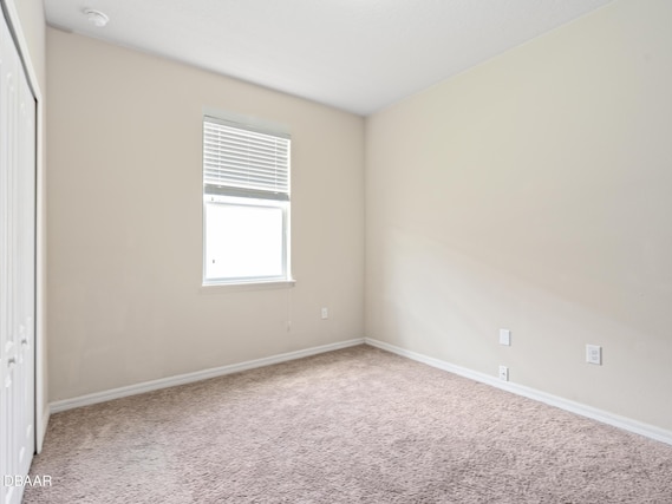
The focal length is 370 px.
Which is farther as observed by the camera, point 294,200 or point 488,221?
point 294,200

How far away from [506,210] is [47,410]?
3695mm

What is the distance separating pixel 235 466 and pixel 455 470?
1168 millimetres

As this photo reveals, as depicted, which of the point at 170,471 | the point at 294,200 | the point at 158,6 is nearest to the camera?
the point at 170,471

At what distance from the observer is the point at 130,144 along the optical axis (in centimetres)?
293

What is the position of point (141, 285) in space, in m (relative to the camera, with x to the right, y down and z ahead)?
(-1.57, 0.27, 2.99)

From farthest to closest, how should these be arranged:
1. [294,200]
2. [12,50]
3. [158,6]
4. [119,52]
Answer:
1. [294,200]
2. [119,52]
3. [158,6]
4. [12,50]

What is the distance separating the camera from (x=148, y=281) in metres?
3.02

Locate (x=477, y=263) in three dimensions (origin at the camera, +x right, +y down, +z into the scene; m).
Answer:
(1.25, 0.10, 3.28)

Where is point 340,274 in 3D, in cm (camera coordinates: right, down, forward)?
(5, 26, 426)

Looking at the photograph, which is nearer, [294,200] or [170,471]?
[170,471]

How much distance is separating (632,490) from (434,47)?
10.1 feet

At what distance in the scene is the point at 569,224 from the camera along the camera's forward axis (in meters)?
2.68

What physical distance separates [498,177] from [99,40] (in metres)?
3.32

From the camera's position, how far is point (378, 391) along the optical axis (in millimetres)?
3042

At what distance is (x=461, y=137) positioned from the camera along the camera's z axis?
342 cm

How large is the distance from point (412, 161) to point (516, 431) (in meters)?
2.60

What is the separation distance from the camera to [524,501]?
5.66 ft

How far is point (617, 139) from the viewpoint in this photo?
2447 mm

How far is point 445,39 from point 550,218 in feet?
5.15

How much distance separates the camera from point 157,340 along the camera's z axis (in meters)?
3.07

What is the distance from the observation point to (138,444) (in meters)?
2.21
